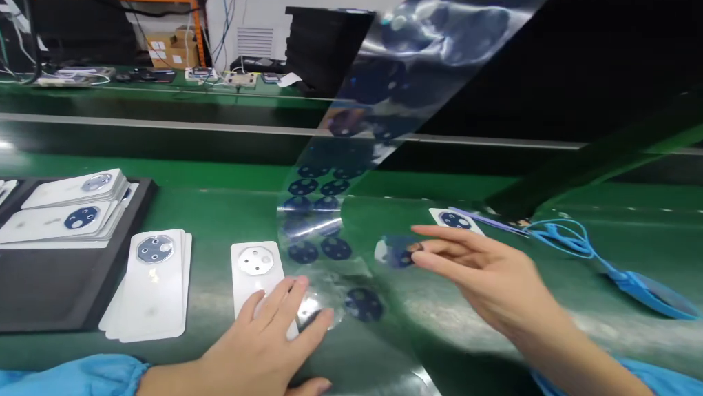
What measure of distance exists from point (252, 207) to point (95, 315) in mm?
288

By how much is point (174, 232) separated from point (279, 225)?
174mm

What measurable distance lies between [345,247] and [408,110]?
0.276m

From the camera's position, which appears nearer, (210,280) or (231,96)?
(210,280)

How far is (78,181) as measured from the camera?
0.227 metres

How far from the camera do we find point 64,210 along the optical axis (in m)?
0.205

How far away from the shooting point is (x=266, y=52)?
6.172ft

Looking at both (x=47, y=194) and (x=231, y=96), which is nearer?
(x=47, y=194)

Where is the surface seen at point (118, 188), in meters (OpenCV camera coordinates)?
(-0.375, -0.017, 0.251)

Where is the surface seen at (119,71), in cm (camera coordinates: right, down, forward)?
(-92.3, -72.0, 58.4)

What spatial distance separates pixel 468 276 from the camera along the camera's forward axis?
27.4 cm

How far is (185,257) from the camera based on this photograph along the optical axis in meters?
0.269

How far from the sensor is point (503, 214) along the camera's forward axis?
606 mm

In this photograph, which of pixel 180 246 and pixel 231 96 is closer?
pixel 180 246

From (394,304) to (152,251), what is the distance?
360 mm

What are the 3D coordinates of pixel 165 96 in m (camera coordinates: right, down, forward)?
(-0.633, -0.490, 0.580)

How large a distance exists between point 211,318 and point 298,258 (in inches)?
6.28

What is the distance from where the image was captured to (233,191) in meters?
0.395

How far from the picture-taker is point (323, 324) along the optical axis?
0.920 ft

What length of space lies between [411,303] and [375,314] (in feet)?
0.194

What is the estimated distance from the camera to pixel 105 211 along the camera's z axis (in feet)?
0.743
